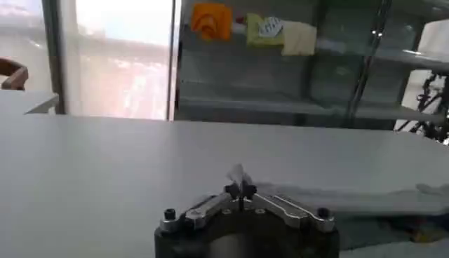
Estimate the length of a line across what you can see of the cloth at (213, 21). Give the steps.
Real span ≈ 18.3 cm
Endpoints: (191, 21), (231, 21)
Apparent span = 231 - 191 = 40 px
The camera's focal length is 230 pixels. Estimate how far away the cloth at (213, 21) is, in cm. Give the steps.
Distance = focal length * real span / apparent span = 230 * 18.3 / 40 = 105.2 cm
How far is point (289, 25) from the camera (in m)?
1.131
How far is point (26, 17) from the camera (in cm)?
135.8
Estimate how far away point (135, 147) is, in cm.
42.3
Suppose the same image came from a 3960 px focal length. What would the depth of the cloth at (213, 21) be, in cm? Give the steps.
Distance = focal length * real span / apparent span = 3960 * 18.3 / 40 = 1811.7 cm
